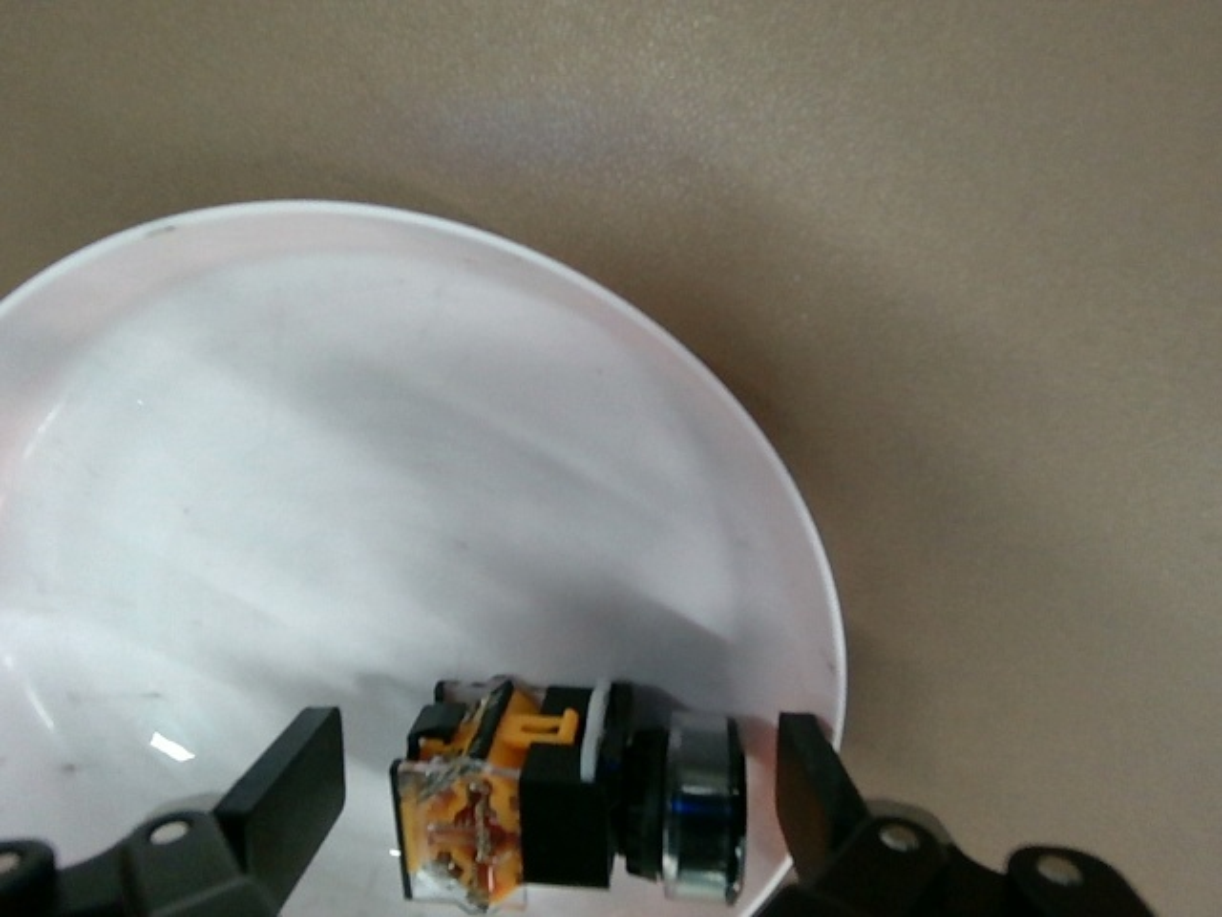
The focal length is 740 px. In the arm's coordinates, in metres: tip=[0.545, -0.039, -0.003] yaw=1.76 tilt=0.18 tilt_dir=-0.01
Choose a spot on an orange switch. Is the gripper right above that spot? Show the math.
Orange switch: at (554, 803)
Where the gripper would land: (567, 730)
Offset right in the picture ≈ 0.001 m
Offset up in the picture ≈ 0.010 m (as if seen from straight overhead; perspective puts the point's pixel below the landing spot)
Picture right, in the arm's axes = (cos(yaw), sin(yaw)) = (cos(1.76), sin(1.76)) = (-0.188, 0.982)
Picture up, in the arm's axes = (-sin(yaw), cos(yaw)) = (-0.982, -0.188)
Move = offset right × picture right + offset up × picture up = 0.001 × (-0.188, 0.982) + 0.010 × (-0.982, -0.188) = (-0.010, -0.001) m
Goal = tip + move = (0.545, -0.039) + (-0.010, -0.001) = (0.535, -0.040) m
Distance to move = √((-0.010)² + (-0.001)²) = 0.010 m
Lined up (within 0.02 m)? 0.010 < 0.02, so yes
